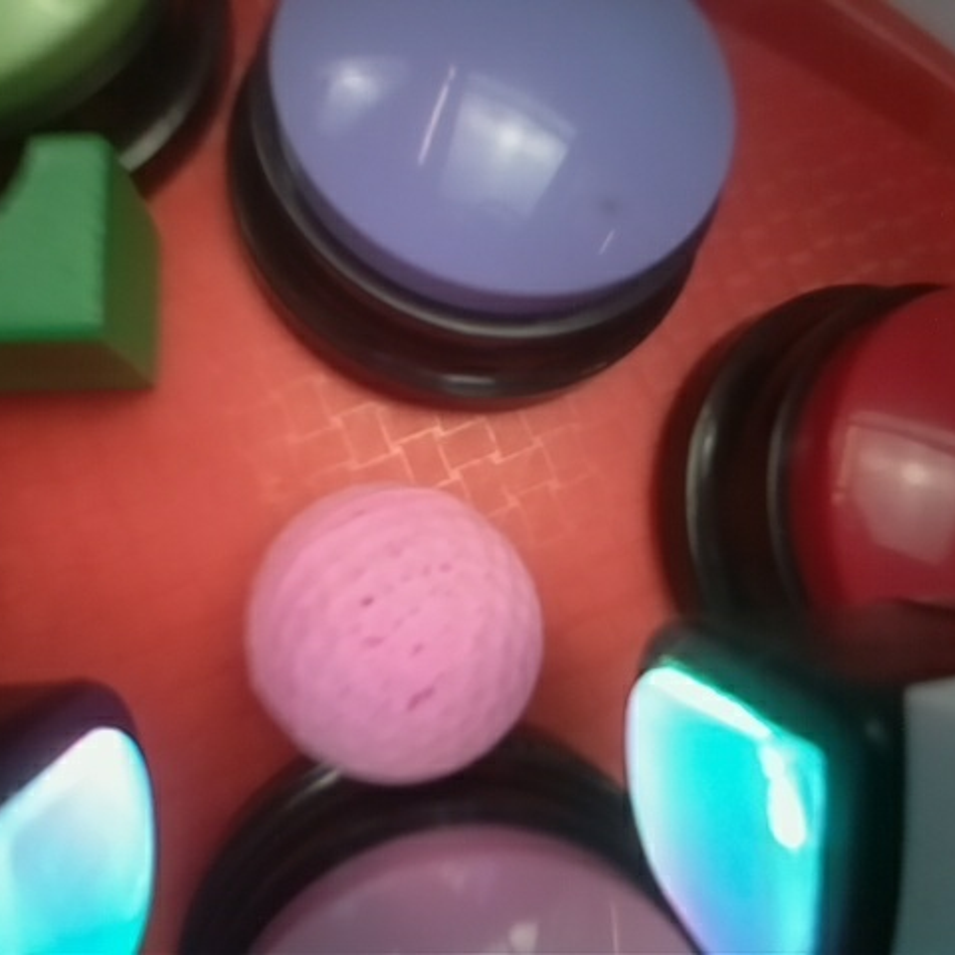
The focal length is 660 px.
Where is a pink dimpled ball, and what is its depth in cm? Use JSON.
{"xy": [394, 621], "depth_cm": 8.2}
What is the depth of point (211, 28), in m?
0.107
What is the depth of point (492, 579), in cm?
8.6
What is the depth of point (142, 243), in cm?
10.3
